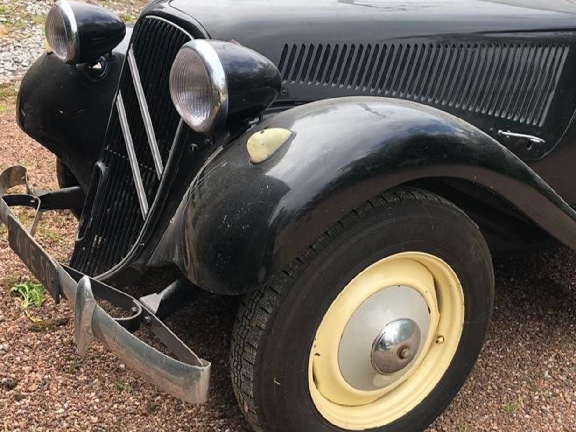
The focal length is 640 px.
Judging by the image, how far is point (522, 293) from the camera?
275cm

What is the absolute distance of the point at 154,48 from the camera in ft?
7.06

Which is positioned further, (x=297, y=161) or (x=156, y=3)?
(x=156, y=3)

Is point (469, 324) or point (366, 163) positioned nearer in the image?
point (366, 163)

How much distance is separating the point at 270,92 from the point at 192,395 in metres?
0.80

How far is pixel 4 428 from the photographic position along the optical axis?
79.8 inches

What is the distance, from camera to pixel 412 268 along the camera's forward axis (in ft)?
6.16

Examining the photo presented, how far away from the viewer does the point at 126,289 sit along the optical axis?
103 inches

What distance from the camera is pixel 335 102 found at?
5.82 feet

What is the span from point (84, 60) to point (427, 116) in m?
1.46

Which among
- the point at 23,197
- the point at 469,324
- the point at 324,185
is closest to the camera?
the point at 324,185

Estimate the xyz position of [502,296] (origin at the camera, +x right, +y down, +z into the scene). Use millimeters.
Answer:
(928, 349, 2728)

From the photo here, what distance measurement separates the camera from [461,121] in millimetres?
1809

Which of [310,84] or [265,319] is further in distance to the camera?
[310,84]

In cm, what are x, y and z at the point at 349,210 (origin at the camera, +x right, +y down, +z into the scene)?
(16, -1, 162)

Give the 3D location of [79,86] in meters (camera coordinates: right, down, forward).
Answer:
(-0.84, -0.53, 2.70)

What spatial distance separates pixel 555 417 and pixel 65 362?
1.68 meters

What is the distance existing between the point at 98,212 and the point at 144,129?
15.1 inches

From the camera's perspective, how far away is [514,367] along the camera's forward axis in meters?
2.33

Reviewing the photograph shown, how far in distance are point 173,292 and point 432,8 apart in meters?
1.31

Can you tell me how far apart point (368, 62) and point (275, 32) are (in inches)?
12.6

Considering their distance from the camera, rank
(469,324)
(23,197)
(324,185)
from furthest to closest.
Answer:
(23,197) → (469,324) → (324,185)

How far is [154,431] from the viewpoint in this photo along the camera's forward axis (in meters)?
2.02
